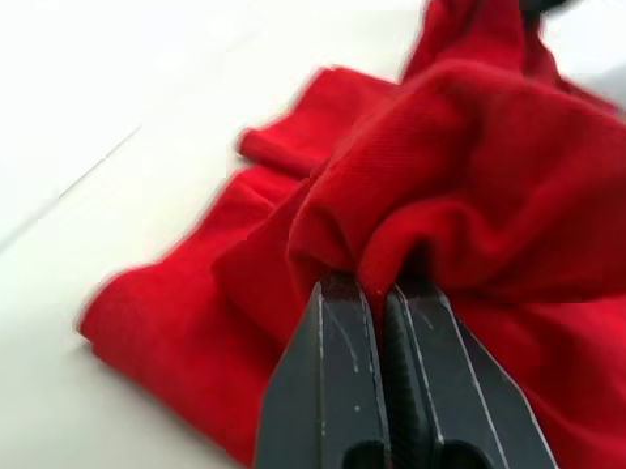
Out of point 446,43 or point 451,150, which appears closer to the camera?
point 451,150

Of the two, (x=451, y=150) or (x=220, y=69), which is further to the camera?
(x=220, y=69)

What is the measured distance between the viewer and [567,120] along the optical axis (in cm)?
7.7

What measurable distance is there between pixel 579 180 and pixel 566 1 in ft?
0.67

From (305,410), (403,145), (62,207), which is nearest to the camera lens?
(305,410)

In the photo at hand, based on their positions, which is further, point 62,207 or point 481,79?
point 62,207

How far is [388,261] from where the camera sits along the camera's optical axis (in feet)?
0.27

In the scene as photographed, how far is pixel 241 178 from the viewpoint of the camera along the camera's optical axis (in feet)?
0.68

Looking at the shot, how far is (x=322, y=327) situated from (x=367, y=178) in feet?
0.09

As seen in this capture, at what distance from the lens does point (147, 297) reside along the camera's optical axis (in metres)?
0.15

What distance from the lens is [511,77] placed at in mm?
80

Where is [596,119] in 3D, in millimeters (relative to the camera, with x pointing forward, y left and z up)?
(76, -42, 17)

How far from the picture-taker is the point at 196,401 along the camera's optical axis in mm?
131

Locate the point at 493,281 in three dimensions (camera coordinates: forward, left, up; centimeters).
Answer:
(9.0, -3.1, -0.8)

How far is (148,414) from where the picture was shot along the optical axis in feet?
0.44

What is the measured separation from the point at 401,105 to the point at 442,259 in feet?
0.09

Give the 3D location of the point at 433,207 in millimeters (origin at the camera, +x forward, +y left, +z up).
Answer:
(87, -20, 5)

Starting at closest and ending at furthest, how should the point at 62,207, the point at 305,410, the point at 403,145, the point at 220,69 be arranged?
the point at 305,410, the point at 403,145, the point at 62,207, the point at 220,69

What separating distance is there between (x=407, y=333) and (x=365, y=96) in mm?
183

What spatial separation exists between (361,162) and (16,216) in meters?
0.17

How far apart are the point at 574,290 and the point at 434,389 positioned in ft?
0.13

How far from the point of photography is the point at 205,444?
5.03 inches

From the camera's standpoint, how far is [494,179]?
0.09 m
